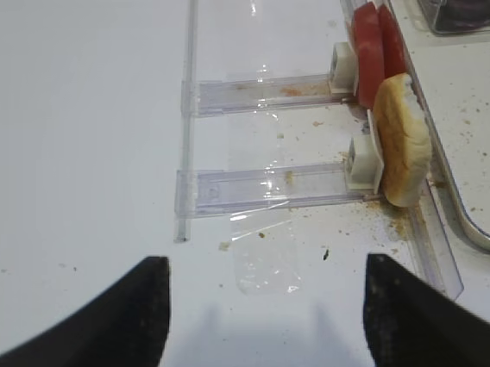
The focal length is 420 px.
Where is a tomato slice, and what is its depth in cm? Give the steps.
Pixel: (367, 34)
Edge pixels: (358, 56), (382, 54)
Apparent span = sqrt((382 - 358)^2 + (56 - 54)^2) = 24 px
Real span ≈ 1.8 cm
Distance = focal length * real span / apparent span = 420 * 1.8 / 24 = 31.5 cm
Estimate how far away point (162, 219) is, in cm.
31.7
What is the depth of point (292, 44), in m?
0.420
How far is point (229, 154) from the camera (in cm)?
34.8
